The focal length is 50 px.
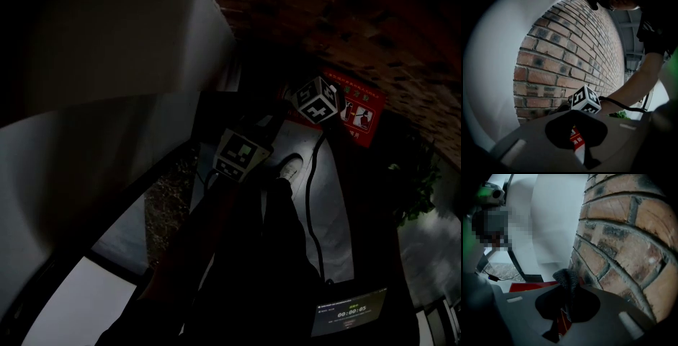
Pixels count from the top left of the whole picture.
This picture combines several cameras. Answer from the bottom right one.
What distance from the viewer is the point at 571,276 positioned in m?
0.096

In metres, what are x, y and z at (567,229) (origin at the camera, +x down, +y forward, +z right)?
(-0.119, 0.188, -0.008)

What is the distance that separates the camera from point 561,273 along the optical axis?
0.097 metres

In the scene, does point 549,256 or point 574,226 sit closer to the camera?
point 574,226

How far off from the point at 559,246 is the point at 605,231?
7.50 inches

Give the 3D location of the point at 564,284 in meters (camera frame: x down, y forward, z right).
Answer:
(0.047, 0.087, -0.010)

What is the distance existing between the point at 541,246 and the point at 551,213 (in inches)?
5.67

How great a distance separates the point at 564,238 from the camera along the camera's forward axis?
0.211 metres

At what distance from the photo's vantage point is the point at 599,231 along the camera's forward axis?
0.092 metres

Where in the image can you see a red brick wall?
(624, 258)

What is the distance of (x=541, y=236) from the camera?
18.4 cm

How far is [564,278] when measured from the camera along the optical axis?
0.091 metres

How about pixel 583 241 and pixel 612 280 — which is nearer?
pixel 612 280

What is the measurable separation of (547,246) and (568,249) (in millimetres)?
97

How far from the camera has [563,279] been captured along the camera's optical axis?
90 mm

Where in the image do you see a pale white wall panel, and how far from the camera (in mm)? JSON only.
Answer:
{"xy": [554, 224], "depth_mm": 168}

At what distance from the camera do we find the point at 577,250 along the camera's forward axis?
0.196 metres

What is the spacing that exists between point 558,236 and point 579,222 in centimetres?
10.0

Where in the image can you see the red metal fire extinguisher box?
(530, 285)

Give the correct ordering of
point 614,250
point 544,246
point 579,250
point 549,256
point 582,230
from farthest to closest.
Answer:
point 549,256 → point 544,246 → point 579,250 → point 582,230 → point 614,250
